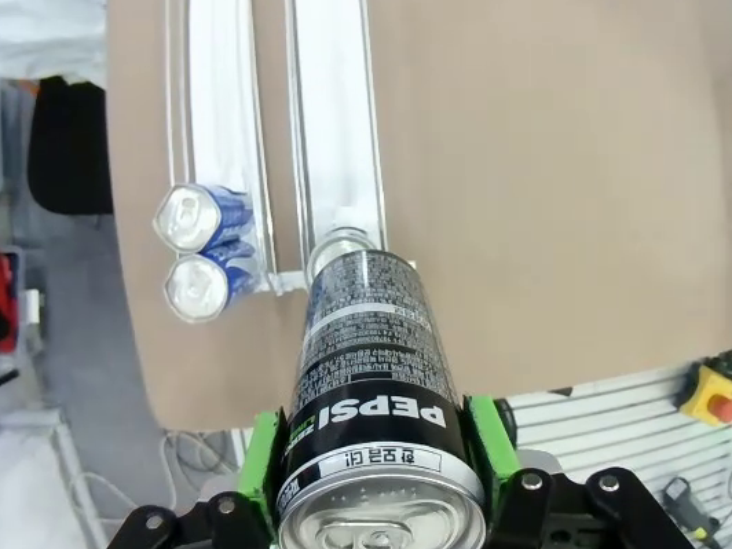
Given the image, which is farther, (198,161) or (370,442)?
(198,161)

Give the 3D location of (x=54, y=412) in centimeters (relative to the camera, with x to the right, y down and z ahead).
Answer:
(-106.6, 46.2, 142.5)

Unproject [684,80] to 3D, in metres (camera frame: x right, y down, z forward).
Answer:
(0.379, -0.234, 0.478)

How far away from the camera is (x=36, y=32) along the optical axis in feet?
2.320

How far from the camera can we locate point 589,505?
0.094 m

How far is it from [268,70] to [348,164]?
128mm

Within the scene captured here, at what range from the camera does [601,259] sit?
50.4 centimetres

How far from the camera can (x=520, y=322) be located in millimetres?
510

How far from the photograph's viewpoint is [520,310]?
1.669 ft

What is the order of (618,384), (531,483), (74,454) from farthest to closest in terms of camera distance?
(74,454), (618,384), (531,483)

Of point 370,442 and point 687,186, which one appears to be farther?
point 687,186

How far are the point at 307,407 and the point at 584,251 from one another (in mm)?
451

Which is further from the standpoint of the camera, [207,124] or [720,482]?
[720,482]

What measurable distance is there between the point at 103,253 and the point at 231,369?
111.5 centimetres

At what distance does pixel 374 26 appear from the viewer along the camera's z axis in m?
0.469

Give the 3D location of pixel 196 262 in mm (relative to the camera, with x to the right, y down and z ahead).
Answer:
(-127, -10, 356)

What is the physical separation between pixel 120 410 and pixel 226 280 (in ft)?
4.446

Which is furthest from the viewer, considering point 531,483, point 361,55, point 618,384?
point 618,384

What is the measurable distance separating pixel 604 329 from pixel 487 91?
29.0 cm

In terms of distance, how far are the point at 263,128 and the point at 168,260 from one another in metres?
0.169

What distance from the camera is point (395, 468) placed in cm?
10.4

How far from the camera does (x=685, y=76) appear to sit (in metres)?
0.477

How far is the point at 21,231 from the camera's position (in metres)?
1.369
